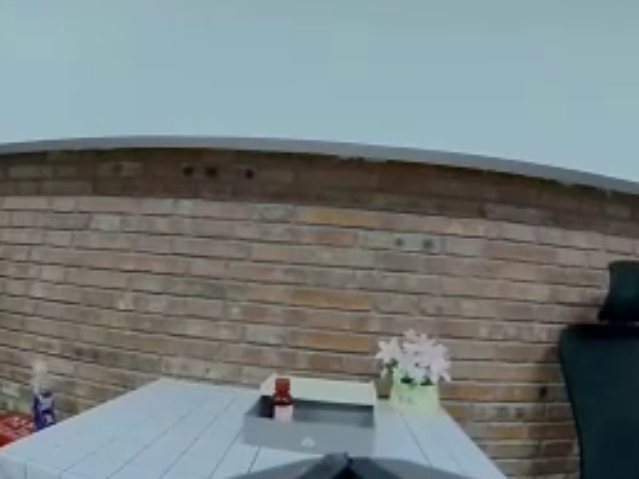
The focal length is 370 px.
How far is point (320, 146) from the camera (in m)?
0.949
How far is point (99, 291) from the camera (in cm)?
104.2
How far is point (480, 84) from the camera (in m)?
0.906
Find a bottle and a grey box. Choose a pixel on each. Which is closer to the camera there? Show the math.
Bottle: at (43, 406), depth ~ 89.8 cm
Grey box: at (325, 428), depth ~ 61.7 cm
Comparison: 61.7 < 89.8
Closer: grey box
